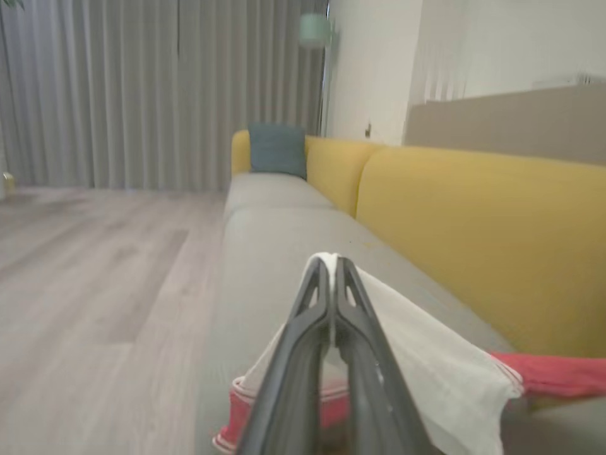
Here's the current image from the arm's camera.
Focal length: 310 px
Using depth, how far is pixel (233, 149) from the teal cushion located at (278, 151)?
About 0.40 meters.

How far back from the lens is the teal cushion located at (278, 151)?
About 2.54 meters.

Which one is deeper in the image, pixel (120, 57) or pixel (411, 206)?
Pixel (120, 57).

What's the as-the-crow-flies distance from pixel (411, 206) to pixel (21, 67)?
About 3.70 meters.

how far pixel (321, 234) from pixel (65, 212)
About 2.28 meters.

